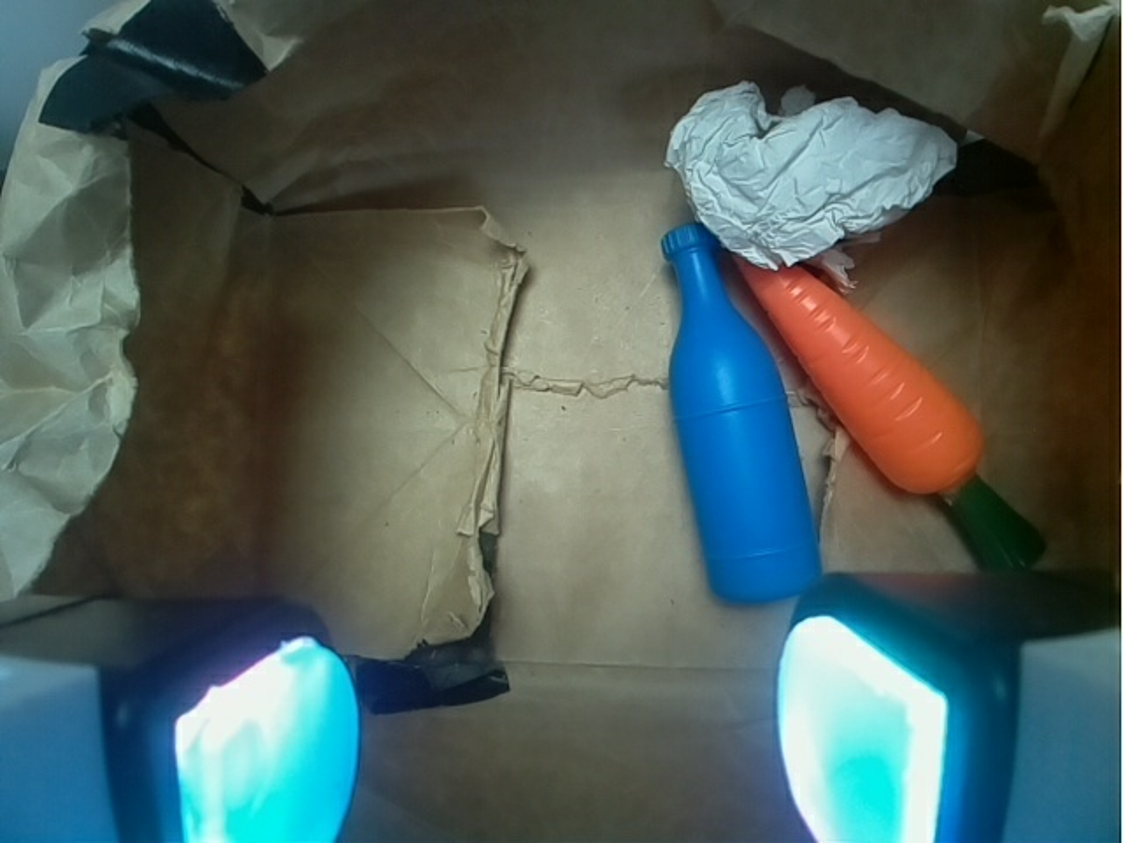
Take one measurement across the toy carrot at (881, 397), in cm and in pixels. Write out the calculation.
Actual size ≈ 12.1 cm
Edges: (744, 260), (1038, 554)
Apparent size = √((1038 − 744)² + (554 − 260)²) = 416 px
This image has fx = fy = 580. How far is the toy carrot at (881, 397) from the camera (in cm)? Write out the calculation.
Depth = focal length × actual size ÷ apparent size = 580 × 12.1 ÷ 416 = 16.9 cm
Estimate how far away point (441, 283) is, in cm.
19.5
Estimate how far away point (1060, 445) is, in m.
0.16
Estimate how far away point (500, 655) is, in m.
0.19
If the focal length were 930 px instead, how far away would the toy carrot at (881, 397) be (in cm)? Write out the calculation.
Depth = focal length × actual size ÷ apparent size = 930 × 12.1 ÷ 416 = 27.1 cm
